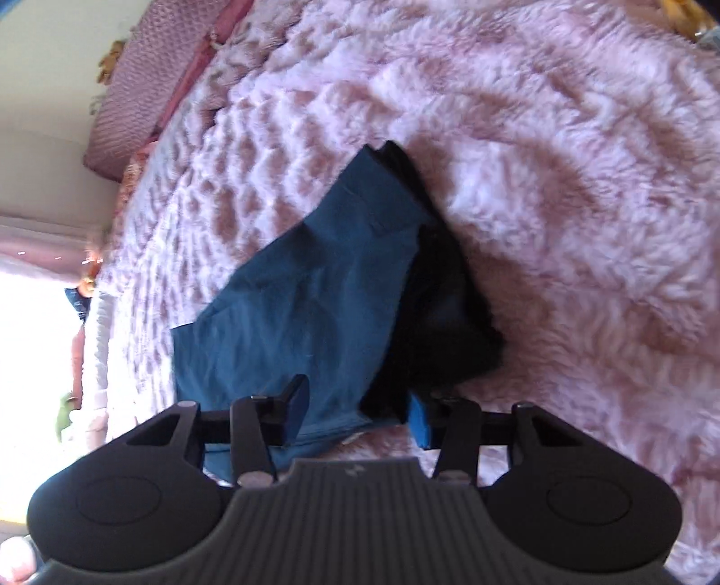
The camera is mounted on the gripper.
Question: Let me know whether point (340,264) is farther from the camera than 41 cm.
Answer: Nope.

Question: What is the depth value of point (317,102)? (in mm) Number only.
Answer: 319

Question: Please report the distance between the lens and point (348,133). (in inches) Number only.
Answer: 10.7

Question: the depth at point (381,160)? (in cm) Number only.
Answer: 21.4

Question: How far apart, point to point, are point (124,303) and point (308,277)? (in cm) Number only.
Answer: 129.1

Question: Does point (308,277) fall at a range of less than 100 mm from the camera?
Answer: Nope.

